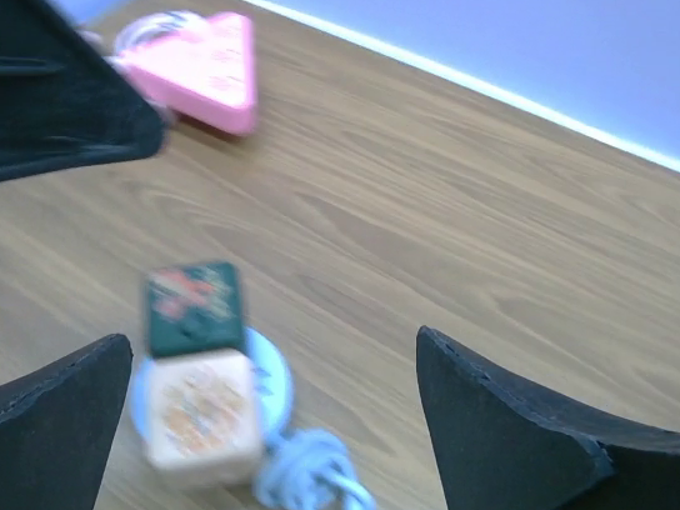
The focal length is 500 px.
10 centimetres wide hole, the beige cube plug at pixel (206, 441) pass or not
Yes.
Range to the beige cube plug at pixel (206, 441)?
23.7 centimetres.
